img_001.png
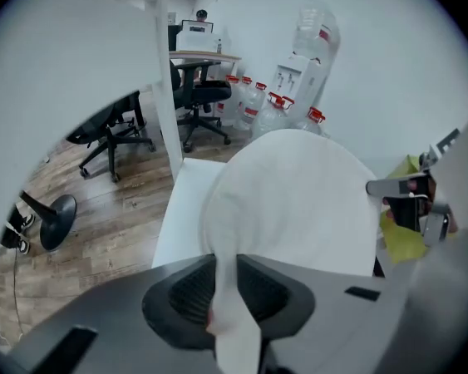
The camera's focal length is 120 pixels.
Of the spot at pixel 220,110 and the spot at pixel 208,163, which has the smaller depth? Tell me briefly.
The spot at pixel 208,163 is the nearer one.
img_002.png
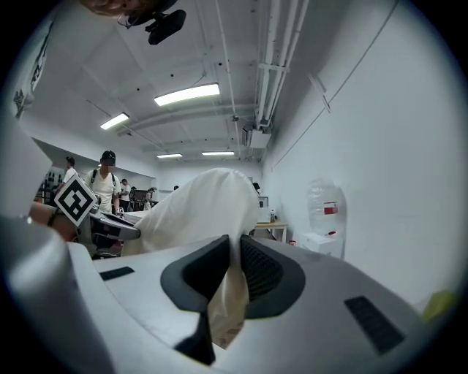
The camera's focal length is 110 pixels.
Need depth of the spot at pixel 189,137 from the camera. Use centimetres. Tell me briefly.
It's about 416 centimeters away.
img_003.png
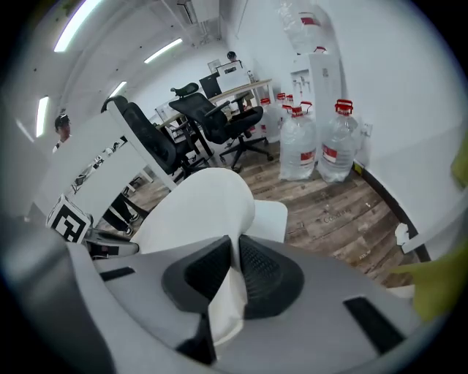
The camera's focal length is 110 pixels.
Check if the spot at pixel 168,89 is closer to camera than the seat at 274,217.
no
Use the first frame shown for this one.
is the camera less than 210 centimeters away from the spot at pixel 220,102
yes
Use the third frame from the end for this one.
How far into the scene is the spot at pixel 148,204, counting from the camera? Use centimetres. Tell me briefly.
I'd estimate 68 centimeters.
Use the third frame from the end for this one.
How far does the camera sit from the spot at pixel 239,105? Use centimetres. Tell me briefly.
The spot at pixel 239,105 sits about 141 centimeters away.
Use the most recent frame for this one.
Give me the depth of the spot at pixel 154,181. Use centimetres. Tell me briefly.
Looks like 196 centimeters.
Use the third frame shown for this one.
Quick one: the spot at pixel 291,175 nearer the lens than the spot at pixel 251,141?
yes
